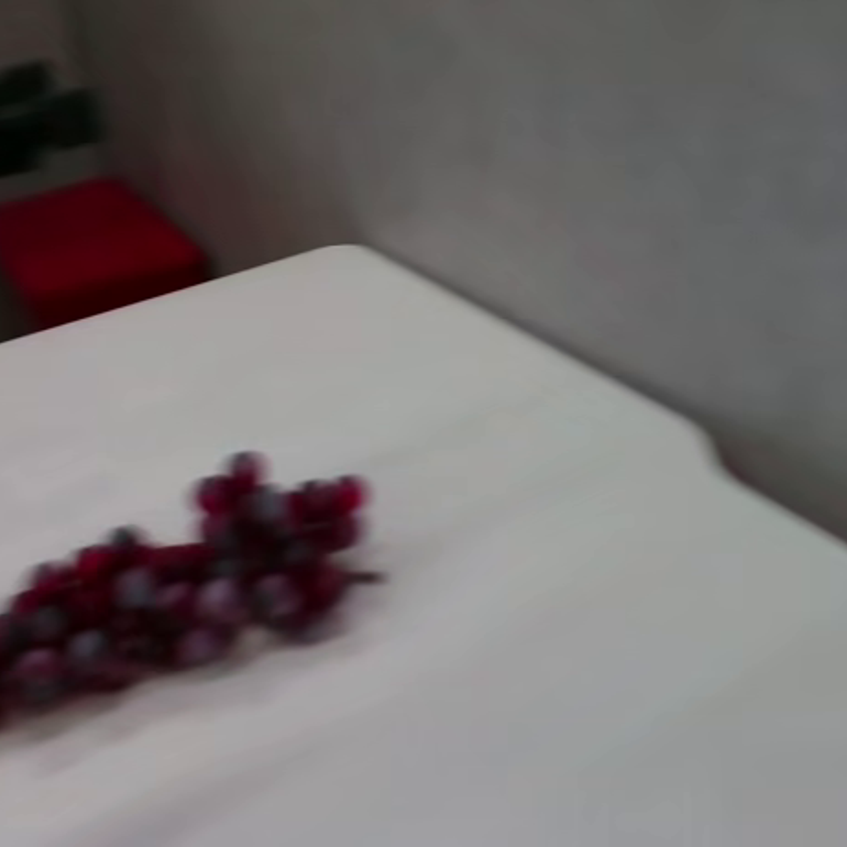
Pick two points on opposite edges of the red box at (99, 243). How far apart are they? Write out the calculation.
Actual size: about 19.4 cm
Opposite edges: (0, 273), (170, 222)
Size in pixels = sqrt((170 - 0)^2 + (273 - 222)^2) = 177 px
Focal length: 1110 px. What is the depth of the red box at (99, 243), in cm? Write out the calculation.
Distance = focal length * actual size / size in pixels = 1110 * 19.4 / 177 = 121.7 cm
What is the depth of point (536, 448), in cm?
61.3
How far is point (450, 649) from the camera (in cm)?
48.1
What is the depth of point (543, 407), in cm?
65.0
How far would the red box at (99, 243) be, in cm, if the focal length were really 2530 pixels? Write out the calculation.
Distance = focal length * actual size / size in pixels = 2530 * 19.4 / 177 = 277.3 cm
